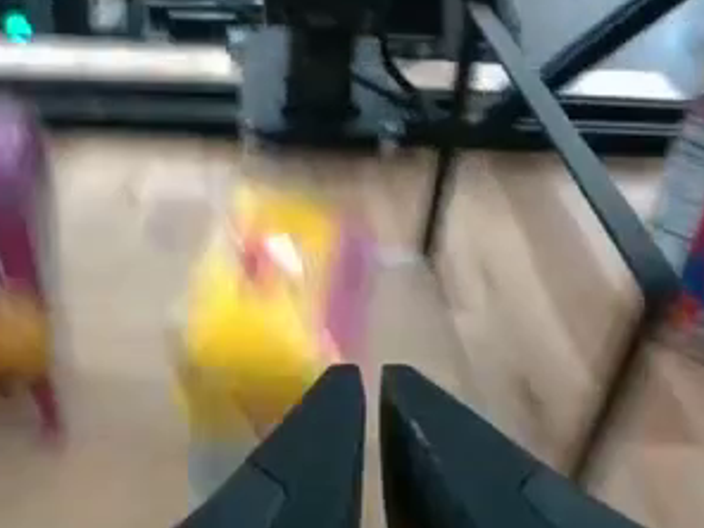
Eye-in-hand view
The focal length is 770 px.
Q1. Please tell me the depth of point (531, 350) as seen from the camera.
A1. 0.443 metres.

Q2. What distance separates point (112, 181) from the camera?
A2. 0.543 metres.

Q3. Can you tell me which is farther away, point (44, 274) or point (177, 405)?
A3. Point (177, 405).

